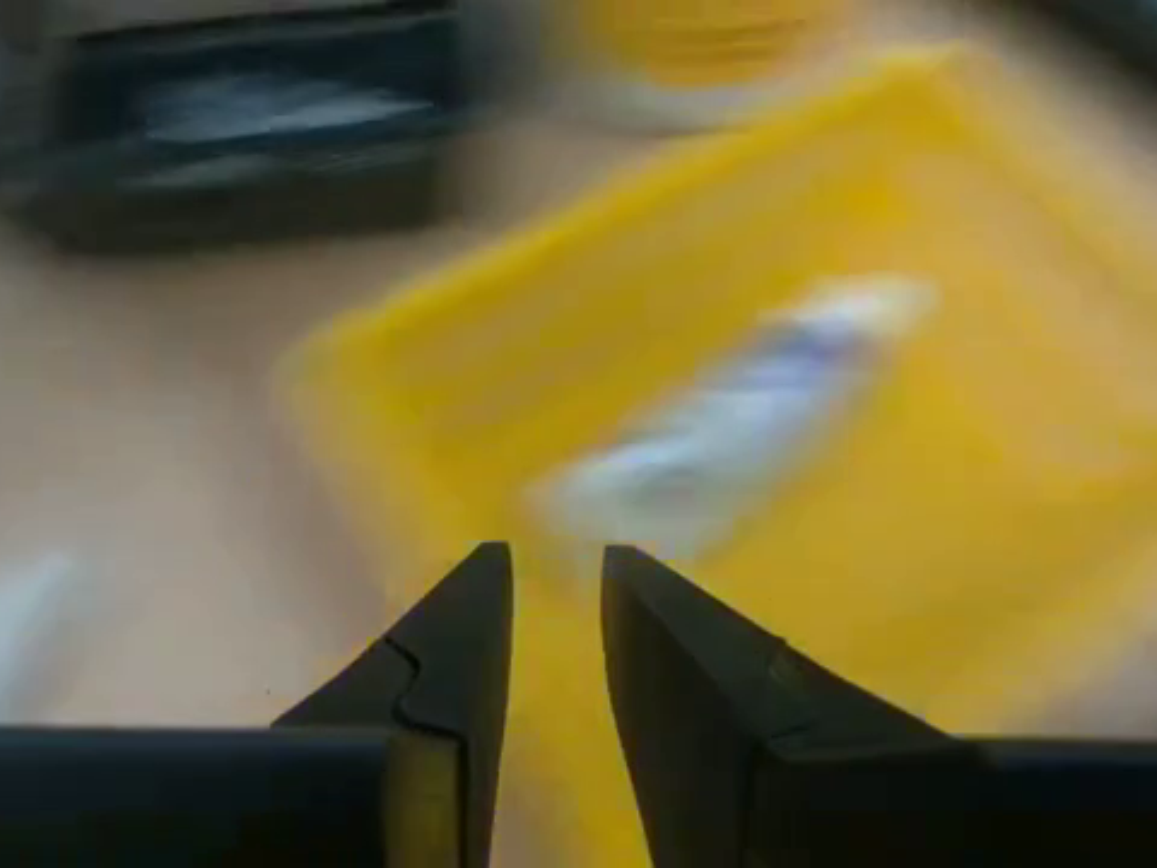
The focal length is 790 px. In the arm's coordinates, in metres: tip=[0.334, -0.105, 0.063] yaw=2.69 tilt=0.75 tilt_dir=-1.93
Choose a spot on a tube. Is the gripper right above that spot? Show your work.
Tube: pixel (731, 411)
Where the gripper would land: (569, 642)
Offset right in the image ≈ 0.038 m
Offset up in the image ≈ 0.047 m
Image right, in the arm's axes = (cos(yaw), sin(yaw)) = (cos(2.69), sin(2.69)) = (-0.900, 0.436)
Image up, in the arm's axes = (-sin(yaw), cos(yaw)) = (-0.436, -0.900)
Move = offset right × image right + offset up × image up = 0.038 × (-0.900, 0.436) + 0.047 × (-0.436, -0.900) = (-0.055, -0.026) m
New position = tip + move = (0.334, -0.105) + (-0.055, -0.026) = (0.279, -0.131) m
Length of the move = √((-0.055)² + (-0.026)²) = 0.061 m
Lined up (within 0.02 m)? 0.061 ≥ 0.02, so no
